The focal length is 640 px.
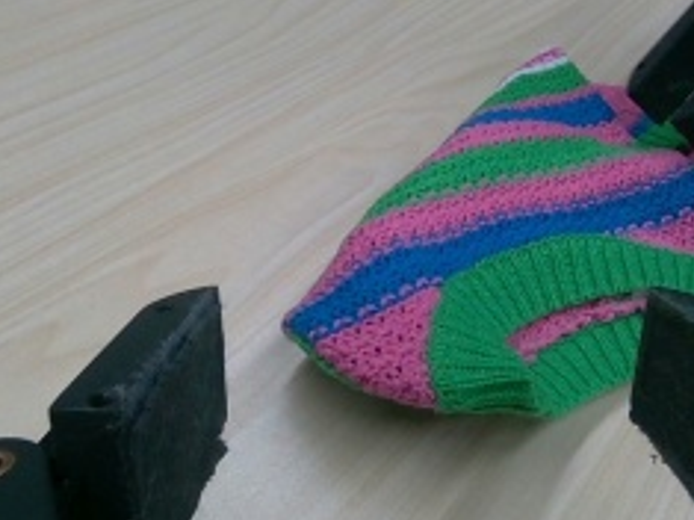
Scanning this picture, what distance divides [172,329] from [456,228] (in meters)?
0.127

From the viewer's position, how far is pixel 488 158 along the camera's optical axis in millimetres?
221

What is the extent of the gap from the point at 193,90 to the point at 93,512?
10.01 inches

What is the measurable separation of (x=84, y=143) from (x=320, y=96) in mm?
103

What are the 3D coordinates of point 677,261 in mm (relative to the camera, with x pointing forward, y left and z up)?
(204, -108, 0)

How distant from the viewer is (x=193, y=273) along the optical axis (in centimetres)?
21.9

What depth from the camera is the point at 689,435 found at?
8.6 cm

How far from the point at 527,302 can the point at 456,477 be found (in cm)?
5.5

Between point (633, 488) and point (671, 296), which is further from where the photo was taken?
point (633, 488)

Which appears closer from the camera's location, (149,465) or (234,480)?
(149,465)

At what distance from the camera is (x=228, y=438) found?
0.580 ft

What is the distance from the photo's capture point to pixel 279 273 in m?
0.221

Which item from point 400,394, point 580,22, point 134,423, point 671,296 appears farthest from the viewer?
point 580,22

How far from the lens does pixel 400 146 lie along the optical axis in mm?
273

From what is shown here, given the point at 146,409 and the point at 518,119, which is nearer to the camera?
the point at 146,409

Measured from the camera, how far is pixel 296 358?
196mm

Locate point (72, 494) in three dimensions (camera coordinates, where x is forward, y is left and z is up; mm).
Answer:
(69, 30, -25)

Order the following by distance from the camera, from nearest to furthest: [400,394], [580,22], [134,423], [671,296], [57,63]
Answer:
[134,423] < [671,296] < [400,394] < [57,63] < [580,22]

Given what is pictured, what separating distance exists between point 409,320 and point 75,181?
149 millimetres

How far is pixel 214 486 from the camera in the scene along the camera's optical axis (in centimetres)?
16.7

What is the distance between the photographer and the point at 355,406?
18.5cm

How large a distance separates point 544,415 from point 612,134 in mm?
120

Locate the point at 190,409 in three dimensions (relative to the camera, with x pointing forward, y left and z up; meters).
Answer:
(0.086, 0.021, -0.020)
